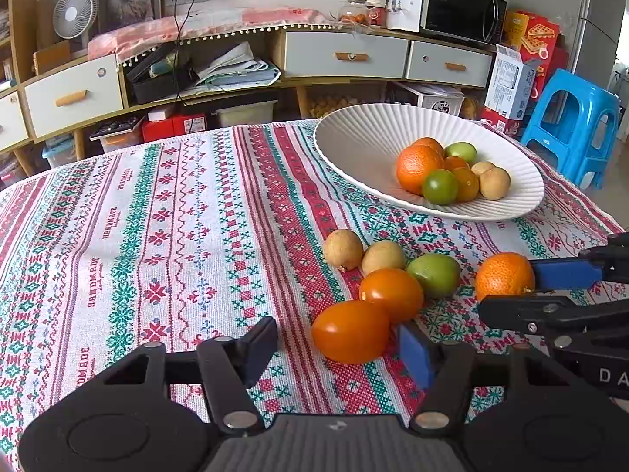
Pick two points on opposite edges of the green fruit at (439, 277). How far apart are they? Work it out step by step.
True size ≈ 3.1 cm
Edges: (423, 254), (452, 295)
Size in the image = sqrt((452 - 423)^2 + (295 - 254)^2) = 50 px
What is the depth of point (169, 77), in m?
0.80
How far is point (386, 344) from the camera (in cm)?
15.6
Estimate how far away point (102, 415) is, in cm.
5.0
